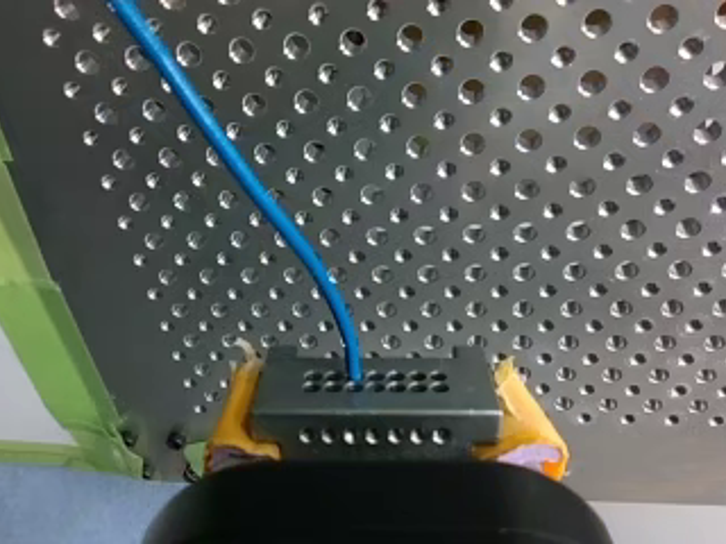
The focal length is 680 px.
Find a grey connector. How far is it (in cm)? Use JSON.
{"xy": [377, 393], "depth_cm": 11.5}
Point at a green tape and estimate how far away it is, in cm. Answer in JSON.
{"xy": [14, 261], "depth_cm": 32.4}
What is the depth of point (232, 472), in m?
0.08
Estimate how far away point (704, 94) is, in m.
0.23
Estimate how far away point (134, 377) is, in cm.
36.6
